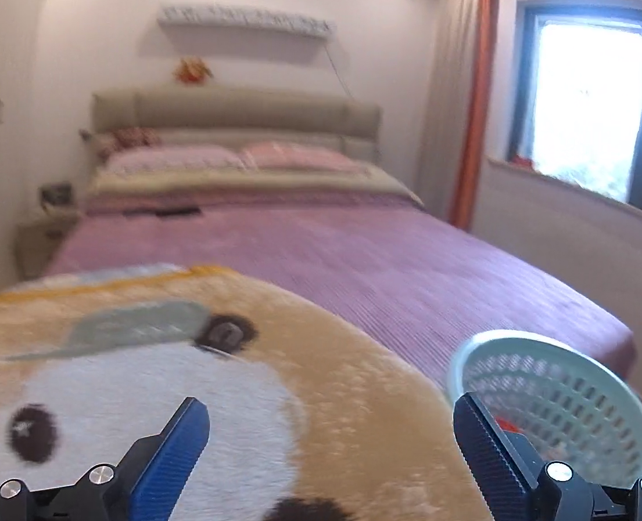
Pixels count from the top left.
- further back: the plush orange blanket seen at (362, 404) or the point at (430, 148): The point at (430, 148).
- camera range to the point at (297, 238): 1.20 m.
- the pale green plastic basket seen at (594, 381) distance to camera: 0.33 m.
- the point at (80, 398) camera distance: 0.19 m.
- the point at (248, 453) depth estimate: 0.18 m.
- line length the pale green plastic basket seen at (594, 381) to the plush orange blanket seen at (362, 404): 0.33 m.
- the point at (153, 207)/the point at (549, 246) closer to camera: The point at (153, 207).
